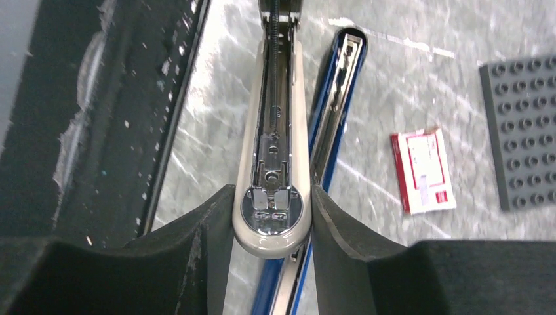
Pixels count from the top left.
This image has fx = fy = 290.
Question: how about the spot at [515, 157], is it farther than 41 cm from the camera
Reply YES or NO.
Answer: NO

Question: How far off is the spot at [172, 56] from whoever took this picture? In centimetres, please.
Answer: 23.1 cm

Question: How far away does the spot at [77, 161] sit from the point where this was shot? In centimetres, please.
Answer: 22.4 cm

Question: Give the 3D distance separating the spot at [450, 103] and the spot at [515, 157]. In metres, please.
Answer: 0.070 m

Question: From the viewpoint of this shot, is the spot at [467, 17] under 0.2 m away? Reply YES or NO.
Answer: NO

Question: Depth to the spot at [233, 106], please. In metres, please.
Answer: 0.234 m

